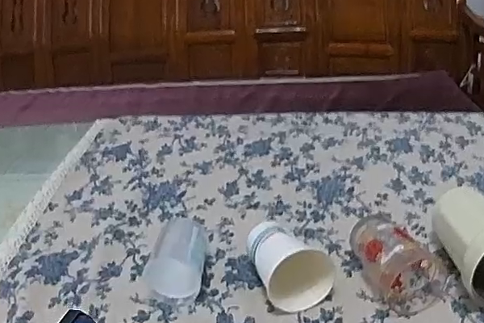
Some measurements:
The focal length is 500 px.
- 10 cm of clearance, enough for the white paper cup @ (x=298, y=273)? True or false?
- True.
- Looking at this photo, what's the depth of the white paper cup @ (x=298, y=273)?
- The distance from the camera to the white paper cup @ (x=298, y=273) comes out to 46.5 cm.
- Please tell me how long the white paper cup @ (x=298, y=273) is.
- The estimate for the length of the white paper cup @ (x=298, y=273) is 9.2 cm.
